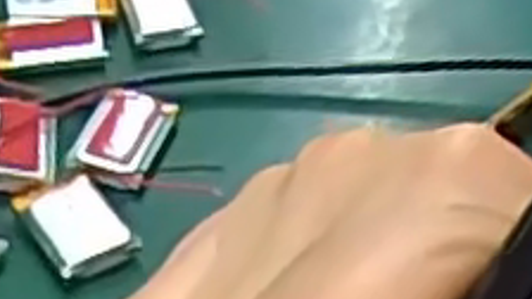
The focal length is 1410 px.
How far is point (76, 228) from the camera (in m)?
0.34
